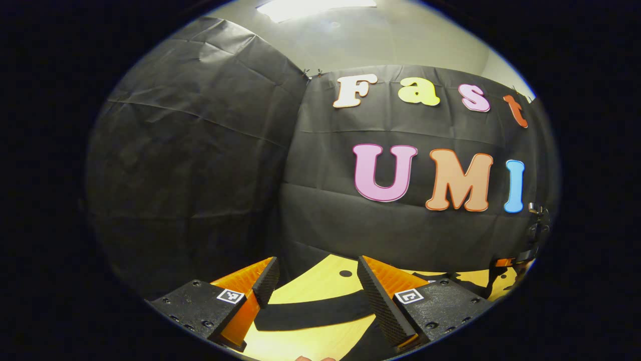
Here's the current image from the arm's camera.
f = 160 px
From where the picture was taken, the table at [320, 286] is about 424 mm away.
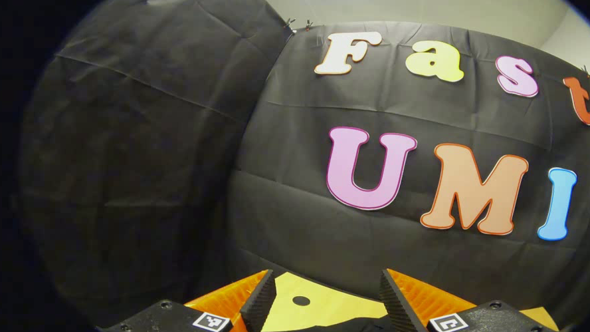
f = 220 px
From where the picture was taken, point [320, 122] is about 756 mm away.
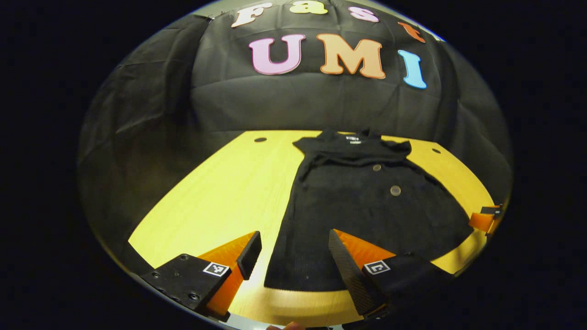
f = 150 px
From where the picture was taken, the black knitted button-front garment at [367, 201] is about 222 mm away.
